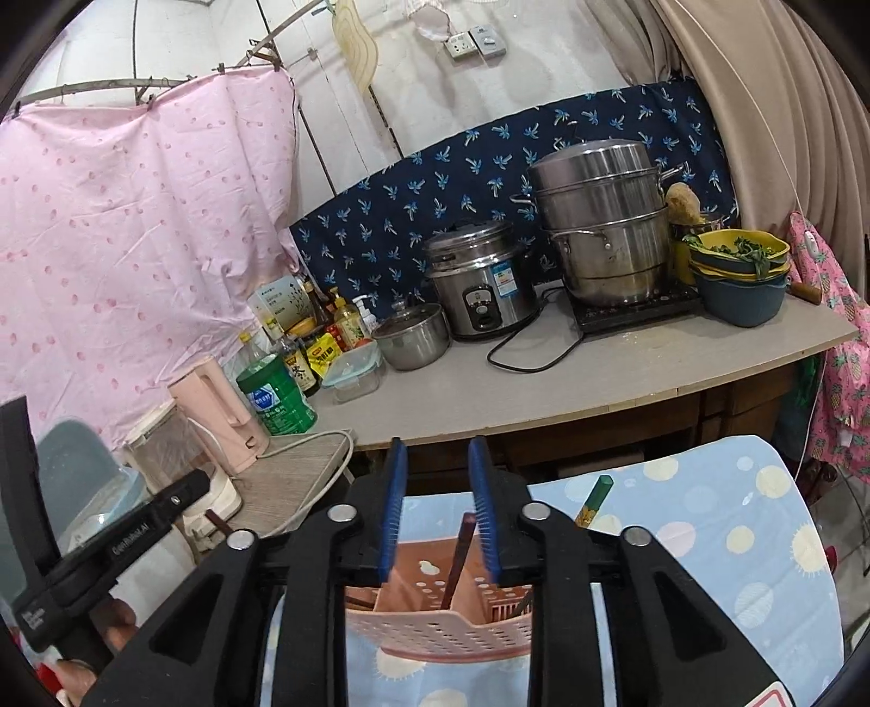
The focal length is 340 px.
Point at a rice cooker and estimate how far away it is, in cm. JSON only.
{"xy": [478, 276], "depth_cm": 72.1}
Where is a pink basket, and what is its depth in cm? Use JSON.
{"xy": [406, 622], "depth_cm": 19.0}
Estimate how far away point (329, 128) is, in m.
0.941
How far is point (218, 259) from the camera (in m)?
0.805
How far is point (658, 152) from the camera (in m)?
0.651
